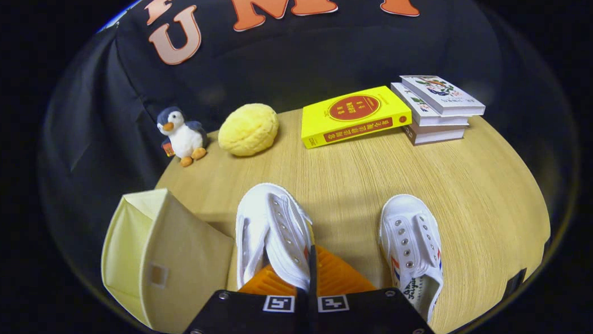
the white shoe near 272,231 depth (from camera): 0.124 m
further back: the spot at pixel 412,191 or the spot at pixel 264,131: The spot at pixel 264,131
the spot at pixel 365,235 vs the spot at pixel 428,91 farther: The spot at pixel 428,91
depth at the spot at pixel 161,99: 0.714 m
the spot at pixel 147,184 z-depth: 0.794 m
